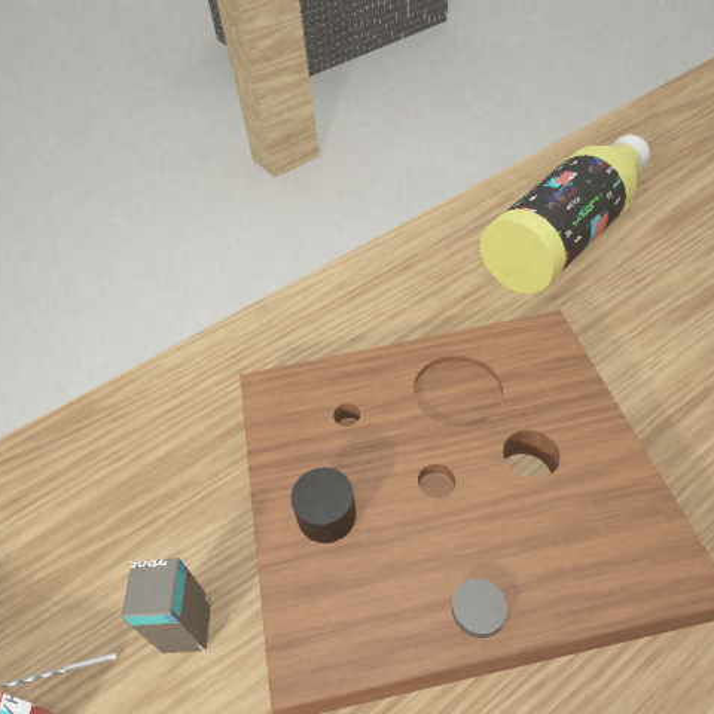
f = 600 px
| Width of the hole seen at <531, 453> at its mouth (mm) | 29 |
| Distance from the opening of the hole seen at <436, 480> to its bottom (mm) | 9 |
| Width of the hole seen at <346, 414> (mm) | 16 |
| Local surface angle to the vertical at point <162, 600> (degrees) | 89 |
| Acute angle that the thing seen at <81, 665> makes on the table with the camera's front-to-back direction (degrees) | 81 |
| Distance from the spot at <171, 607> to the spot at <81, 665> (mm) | 80 |
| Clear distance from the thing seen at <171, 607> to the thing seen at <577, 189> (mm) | 285 |
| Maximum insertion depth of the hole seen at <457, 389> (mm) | 5 |
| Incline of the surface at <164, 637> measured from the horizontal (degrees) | 90 |
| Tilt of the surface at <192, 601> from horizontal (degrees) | 90 |
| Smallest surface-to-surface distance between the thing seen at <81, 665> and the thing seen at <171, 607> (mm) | 22 |
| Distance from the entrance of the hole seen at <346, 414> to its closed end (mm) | 15 |
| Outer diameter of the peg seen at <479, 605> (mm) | 24 |
